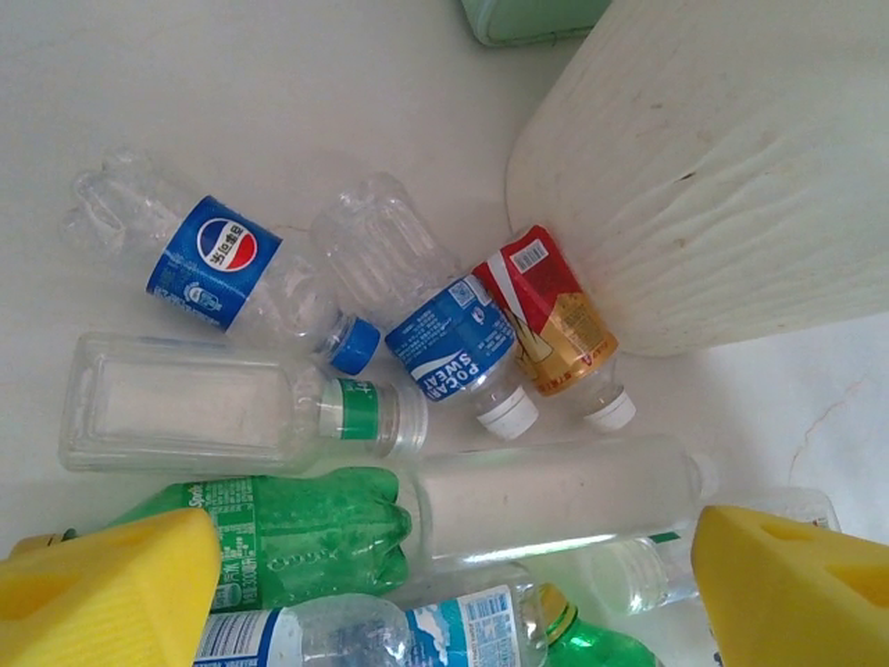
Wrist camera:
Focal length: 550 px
### If this photo were printed on thin paper and viewed through the back against a light, would the Pocari Sweat bottle seen at 449,334 appear to the right or left of the small bottle seen at 153,403?
left

### If the small bottle seen at 153,403 slid a bit rightward in the camera's view, would the room between it and the gripper become smaller or larger?
smaller

